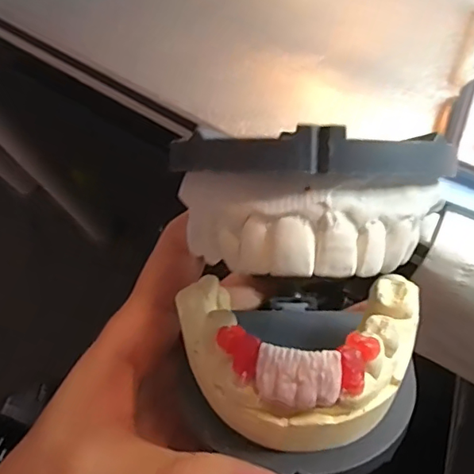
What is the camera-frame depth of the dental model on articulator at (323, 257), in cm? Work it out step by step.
Opposite edges: (315, 126), (313, 473)
True span across the line of sight: about 8.2 cm
Span in pixels = sqrt((315 - 313)^2 + (473 - 126)^2) = 347 px
Focal length: about 520 px
Depth = focal length * true span / span in pixels = 520 * 8.2 / 347 = 12.3 cm
